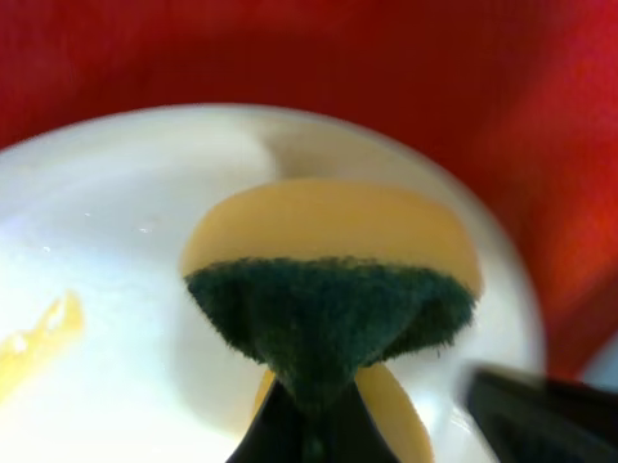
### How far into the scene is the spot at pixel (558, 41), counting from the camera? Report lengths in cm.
12.5 cm

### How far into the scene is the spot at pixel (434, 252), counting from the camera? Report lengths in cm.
13.6 cm

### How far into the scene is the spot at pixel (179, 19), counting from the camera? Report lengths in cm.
10.1 cm

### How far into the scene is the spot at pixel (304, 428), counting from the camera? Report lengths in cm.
7.0 cm

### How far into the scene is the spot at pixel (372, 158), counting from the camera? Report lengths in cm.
12.3 cm

